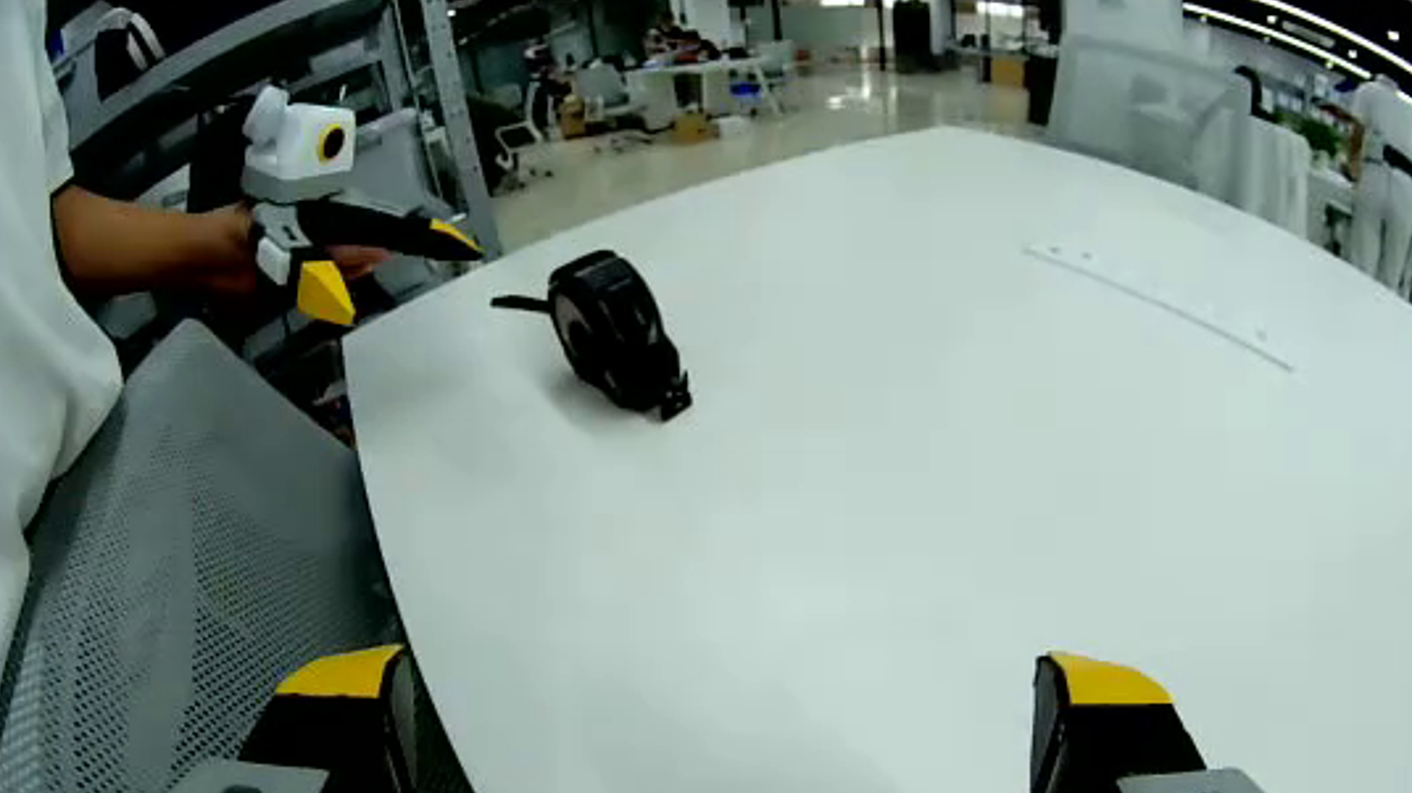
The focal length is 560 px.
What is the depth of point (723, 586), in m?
0.22
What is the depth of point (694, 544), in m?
0.24
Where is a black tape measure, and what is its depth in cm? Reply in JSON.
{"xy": [604, 312], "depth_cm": 32.3}
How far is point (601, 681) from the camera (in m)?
0.19
